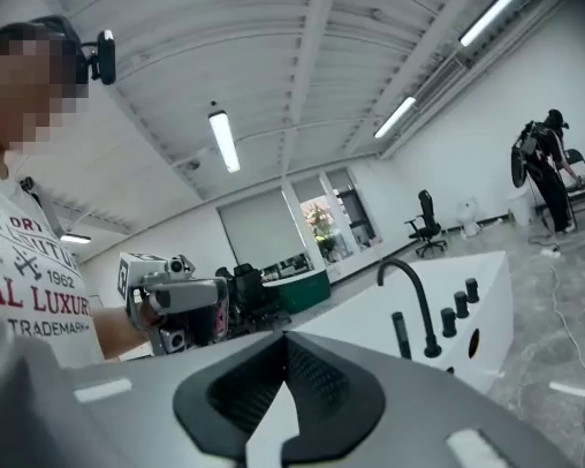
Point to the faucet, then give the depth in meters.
(424, 308), 0.38 metres
